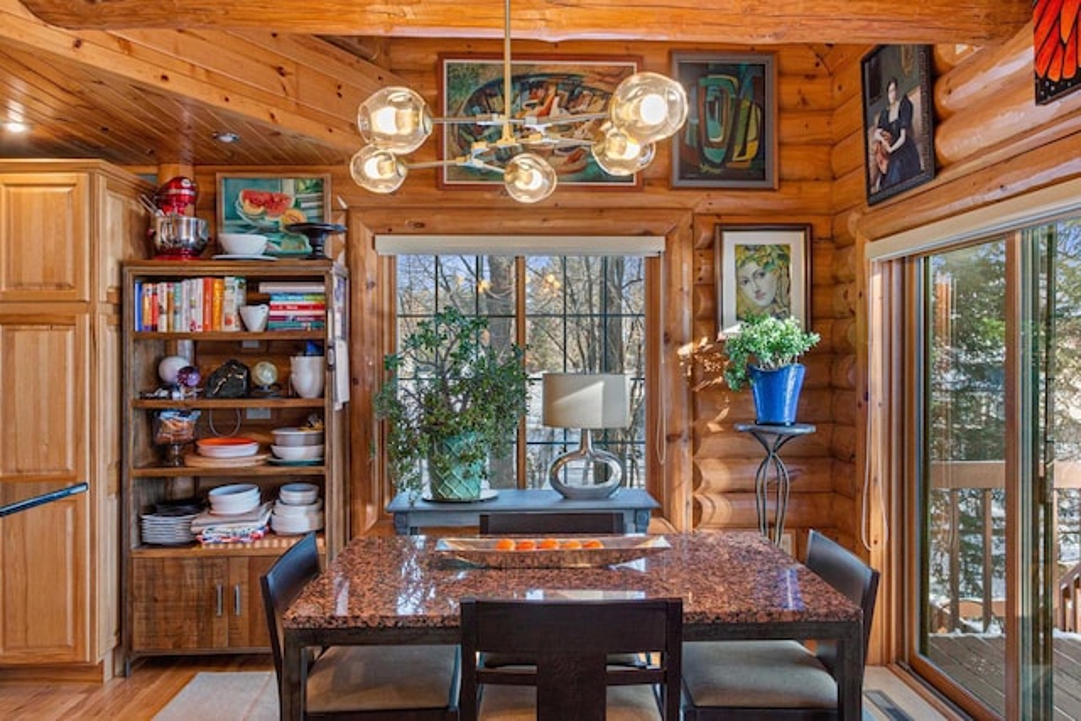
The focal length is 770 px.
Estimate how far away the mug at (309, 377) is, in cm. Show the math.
Edges: (307, 355), (307, 399)
Actual span ≈ 20.2 cm
Apparent span = 399 − 355 = 44 px
Depth = focal length × actual span ÷ apparent span = 770 × 20.2 ÷ 44 = 353.5 cm
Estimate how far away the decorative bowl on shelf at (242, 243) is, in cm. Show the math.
Edges: (218, 243), (267, 245)
Actual span ≈ 22.3 cm
Apparent span = √((267 − 218)² + (245 − 243)²) = 49 px
Depth = focal length × actual span ÷ apparent span = 770 × 22.3 ÷ 49 = 350.4 cm
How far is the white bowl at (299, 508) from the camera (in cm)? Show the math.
Edges: (272, 507), (321, 507)
Actual span ≈ 22.6 cm
Apparent span = 321 − 272 = 49 px
Depth = focal length × actual span ÷ apparent span = 770 × 22.6 ÷ 49 = 355.1 cm
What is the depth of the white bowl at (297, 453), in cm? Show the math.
Edges: (271, 453), (323, 453)
Actual span ≈ 23.7 cm
Apparent span = 323 − 271 = 52 px
Depth = focal length × actual span ÷ apparent span = 770 × 23.7 ÷ 52 = 350.9 cm
